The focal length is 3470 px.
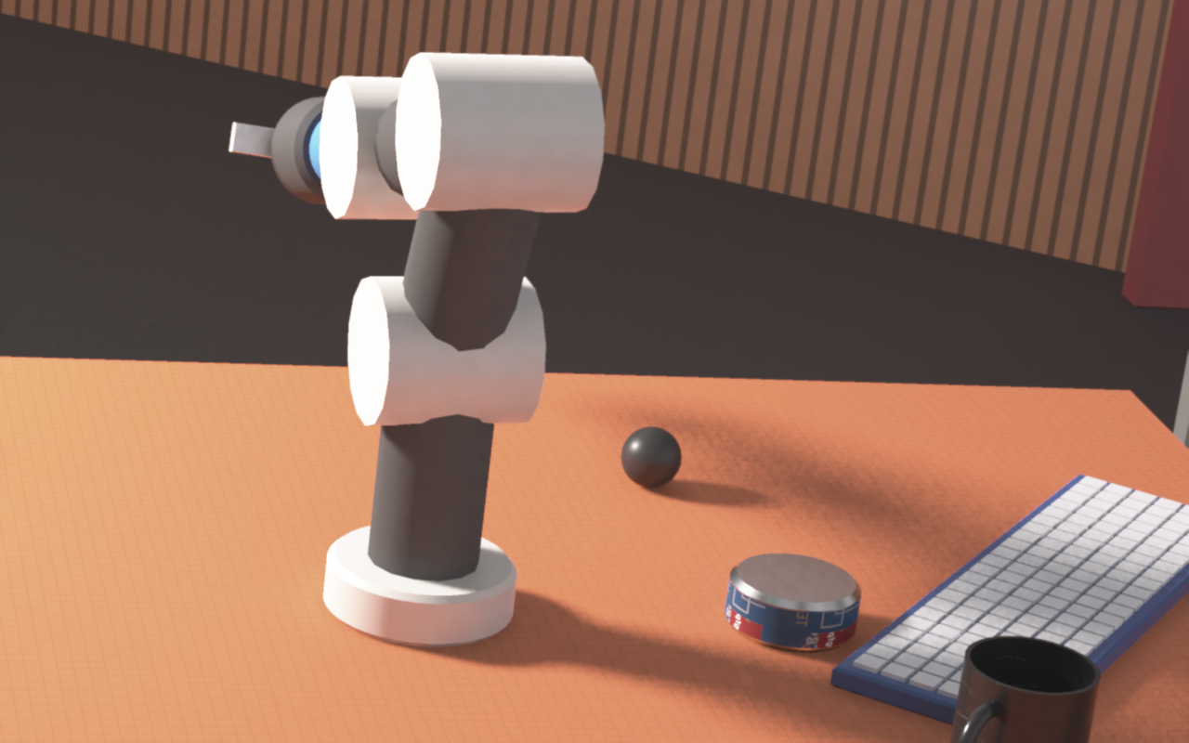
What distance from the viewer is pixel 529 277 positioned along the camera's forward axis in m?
5.322

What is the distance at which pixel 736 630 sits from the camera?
7.236 ft

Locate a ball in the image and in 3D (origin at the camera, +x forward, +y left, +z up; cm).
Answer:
(651,457), at (240.2, -4.0, -5.9)

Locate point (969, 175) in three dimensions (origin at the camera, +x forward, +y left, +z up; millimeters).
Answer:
(5758, -622, 324)

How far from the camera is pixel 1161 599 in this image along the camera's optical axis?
2309 millimetres

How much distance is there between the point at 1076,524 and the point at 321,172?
58.3 cm

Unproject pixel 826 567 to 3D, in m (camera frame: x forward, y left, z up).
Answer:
(2.240, -0.150, -0.126)

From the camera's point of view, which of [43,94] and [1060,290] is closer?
[1060,290]

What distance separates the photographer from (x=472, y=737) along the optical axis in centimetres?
202.7

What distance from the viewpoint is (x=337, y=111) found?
2.235 m

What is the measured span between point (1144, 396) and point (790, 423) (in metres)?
2.643

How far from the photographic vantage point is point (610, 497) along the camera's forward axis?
240.2 centimetres

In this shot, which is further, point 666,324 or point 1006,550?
point 666,324

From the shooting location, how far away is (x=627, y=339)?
510.6 centimetres

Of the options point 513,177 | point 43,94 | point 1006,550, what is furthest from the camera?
point 43,94

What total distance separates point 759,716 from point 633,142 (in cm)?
392.3

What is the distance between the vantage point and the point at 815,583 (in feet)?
7.257

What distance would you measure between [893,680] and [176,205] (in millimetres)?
3446
